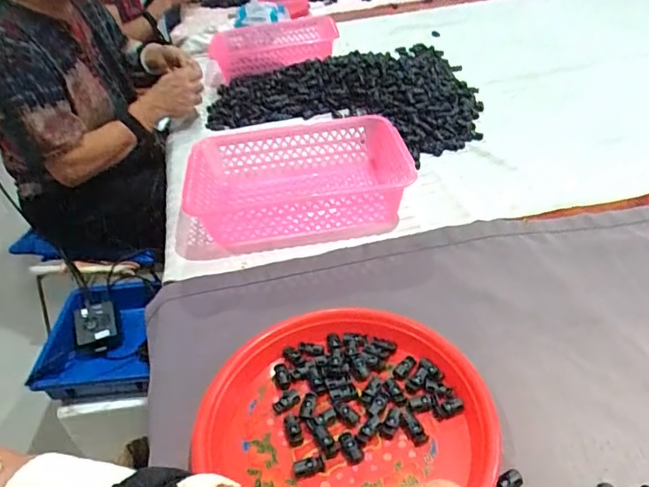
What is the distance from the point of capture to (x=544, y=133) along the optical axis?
0.845m

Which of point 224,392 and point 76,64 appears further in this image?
point 76,64

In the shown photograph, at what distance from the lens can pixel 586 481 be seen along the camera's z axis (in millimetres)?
414

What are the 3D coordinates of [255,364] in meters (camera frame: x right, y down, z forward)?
(-0.071, 0.124, 0.515)

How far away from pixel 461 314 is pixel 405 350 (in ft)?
0.295

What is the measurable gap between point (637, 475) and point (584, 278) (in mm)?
229

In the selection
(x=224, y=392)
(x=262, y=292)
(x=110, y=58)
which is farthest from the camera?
(x=110, y=58)

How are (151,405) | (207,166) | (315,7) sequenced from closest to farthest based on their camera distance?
1. (151,405)
2. (207,166)
3. (315,7)

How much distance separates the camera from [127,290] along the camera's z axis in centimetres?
105.1

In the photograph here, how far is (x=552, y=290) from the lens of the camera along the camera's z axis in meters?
0.572

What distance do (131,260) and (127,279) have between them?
44 mm

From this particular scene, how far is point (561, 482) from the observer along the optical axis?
41.4 cm

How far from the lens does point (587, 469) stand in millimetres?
421

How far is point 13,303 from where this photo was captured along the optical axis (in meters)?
1.842

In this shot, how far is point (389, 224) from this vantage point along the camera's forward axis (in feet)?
2.322

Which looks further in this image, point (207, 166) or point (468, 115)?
point (468, 115)

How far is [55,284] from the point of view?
112.4cm

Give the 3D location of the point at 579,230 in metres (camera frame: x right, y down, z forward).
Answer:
(0.330, -0.017, 0.654)

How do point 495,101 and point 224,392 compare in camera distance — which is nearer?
point 224,392

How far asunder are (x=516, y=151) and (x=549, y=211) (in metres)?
0.156

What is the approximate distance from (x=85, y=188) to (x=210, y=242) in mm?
445

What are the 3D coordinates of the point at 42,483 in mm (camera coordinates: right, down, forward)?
(-155, 132, 276)

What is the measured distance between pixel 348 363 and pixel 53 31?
78.0cm
